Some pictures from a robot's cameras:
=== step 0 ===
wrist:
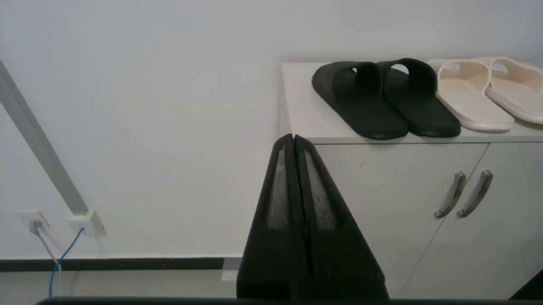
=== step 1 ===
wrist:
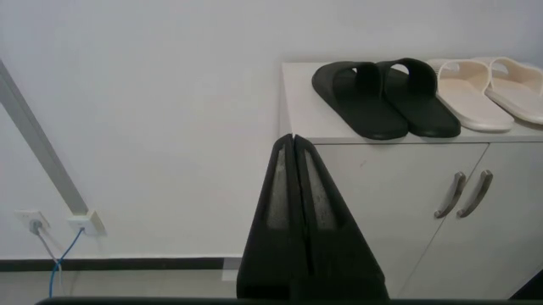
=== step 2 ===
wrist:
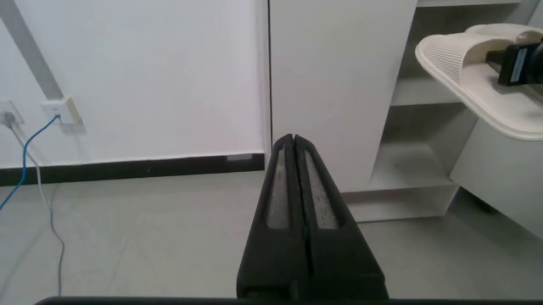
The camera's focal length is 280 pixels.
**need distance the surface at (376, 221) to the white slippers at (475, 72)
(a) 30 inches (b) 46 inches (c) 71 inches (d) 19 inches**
d

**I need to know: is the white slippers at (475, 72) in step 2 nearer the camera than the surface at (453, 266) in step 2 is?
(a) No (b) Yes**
b

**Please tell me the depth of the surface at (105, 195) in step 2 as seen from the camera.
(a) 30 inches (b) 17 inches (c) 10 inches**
a

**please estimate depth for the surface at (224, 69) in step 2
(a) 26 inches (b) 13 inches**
a

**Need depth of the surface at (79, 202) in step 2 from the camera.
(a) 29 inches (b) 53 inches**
a

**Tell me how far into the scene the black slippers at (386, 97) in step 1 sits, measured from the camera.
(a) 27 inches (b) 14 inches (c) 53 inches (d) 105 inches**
b

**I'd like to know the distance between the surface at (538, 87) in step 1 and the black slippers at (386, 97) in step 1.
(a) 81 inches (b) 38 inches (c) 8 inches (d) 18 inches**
c

